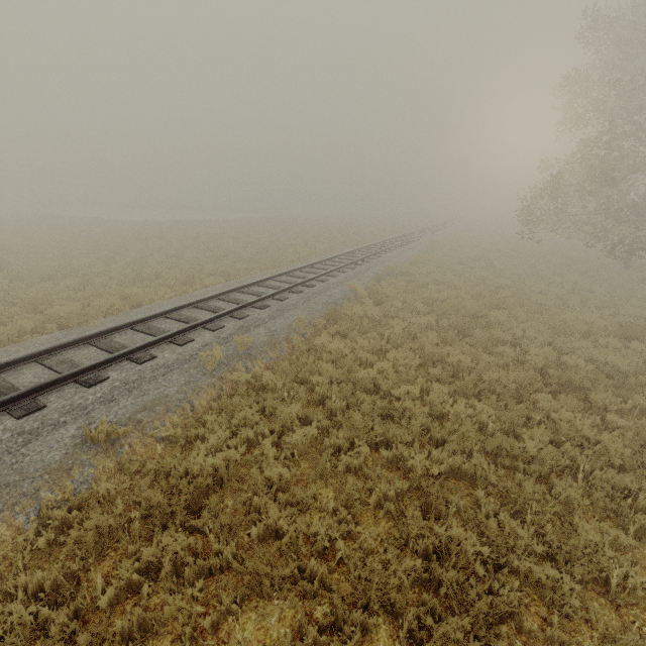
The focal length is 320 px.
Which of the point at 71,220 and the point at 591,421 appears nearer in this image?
the point at 591,421

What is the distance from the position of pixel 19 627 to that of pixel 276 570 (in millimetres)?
2536

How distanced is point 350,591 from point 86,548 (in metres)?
3.41

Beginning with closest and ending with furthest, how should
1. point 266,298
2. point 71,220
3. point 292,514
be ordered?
1. point 292,514
2. point 266,298
3. point 71,220

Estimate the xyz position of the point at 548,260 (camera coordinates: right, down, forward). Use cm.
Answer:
(1564, -430, 2239)

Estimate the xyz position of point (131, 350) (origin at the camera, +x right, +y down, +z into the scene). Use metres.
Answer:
(-4.33, 0.63, 7.32)

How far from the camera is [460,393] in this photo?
7484 mm

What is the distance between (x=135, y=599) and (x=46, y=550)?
130 centimetres

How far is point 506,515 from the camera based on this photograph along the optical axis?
4.31 meters

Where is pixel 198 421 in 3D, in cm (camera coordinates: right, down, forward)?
(-243, 192, 629)

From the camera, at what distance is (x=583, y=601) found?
12.1 feet

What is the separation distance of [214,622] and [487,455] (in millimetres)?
4829

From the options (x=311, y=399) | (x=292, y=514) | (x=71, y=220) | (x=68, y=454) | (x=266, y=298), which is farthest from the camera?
(x=71, y=220)

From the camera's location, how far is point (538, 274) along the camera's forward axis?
18.5 meters

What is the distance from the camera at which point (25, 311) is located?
10727mm

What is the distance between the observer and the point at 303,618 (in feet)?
10.9

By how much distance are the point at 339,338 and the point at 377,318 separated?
2.40 m

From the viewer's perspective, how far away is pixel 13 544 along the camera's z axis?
13.0 ft

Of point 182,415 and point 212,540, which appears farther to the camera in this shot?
point 182,415

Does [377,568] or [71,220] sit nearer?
[377,568]

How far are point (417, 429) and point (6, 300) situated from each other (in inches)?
591

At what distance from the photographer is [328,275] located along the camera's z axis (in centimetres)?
1530

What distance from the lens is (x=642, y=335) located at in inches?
412
